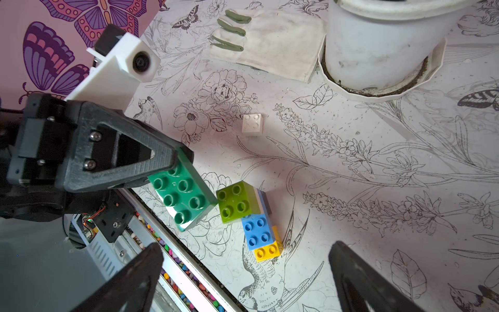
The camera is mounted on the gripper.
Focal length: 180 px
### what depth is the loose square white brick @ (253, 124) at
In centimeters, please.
about 30.1 cm

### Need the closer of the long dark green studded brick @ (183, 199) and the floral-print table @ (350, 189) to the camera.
the long dark green studded brick

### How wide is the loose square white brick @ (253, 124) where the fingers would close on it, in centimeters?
about 3.6 cm

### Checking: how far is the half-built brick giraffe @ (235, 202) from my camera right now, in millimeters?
about 173 mm

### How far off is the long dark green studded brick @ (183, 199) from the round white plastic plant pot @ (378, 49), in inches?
about 10.1 in

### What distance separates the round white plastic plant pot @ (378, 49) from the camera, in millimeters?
about 201 mm

